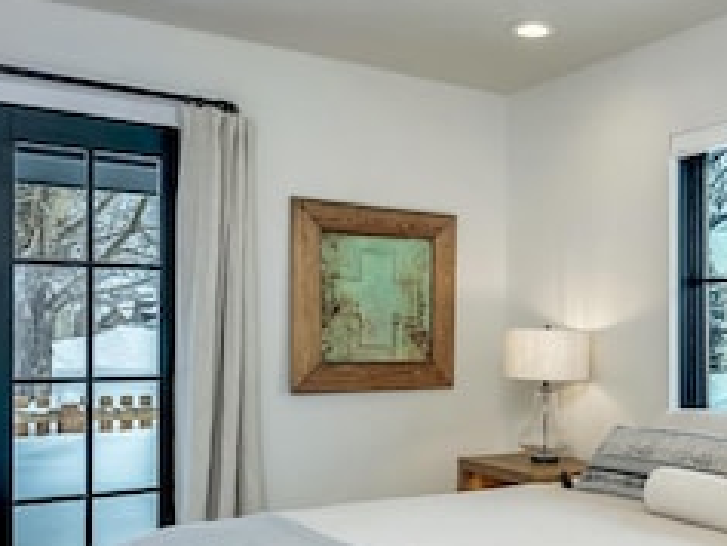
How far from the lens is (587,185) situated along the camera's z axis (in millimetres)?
4313

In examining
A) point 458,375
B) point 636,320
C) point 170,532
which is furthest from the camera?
point 458,375

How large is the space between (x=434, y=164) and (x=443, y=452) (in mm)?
1439

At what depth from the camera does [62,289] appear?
159 inches

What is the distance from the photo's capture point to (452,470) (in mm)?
4722

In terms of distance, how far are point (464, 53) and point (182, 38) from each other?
1182mm

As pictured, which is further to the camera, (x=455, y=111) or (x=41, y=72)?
(x=455, y=111)

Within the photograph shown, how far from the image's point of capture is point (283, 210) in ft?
14.4

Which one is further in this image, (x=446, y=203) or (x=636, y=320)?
(x=446, y=203)

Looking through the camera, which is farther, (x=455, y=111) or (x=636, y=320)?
(x=455, y=111)

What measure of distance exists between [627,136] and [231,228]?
174 centimetres

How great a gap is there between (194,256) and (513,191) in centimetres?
169

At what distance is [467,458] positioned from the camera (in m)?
4.44

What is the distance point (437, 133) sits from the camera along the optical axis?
4.78 metres

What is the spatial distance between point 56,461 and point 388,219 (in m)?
1.74

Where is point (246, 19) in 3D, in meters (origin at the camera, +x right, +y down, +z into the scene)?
(-0.43, -1.01, 4.08)

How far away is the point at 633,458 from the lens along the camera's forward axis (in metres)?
3.13

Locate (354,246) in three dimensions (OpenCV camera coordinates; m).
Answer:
(-0.01, -0.11, 4.52)

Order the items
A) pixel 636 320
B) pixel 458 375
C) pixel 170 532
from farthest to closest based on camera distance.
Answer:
pixel 458 375 > pixel 636 320 > pixel 170 532

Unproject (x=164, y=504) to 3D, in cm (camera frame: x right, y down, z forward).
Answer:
(-79, 98, 414)

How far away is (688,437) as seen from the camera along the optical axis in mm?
3009

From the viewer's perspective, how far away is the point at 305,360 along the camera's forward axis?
435 cm

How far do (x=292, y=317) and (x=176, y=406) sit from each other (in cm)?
63
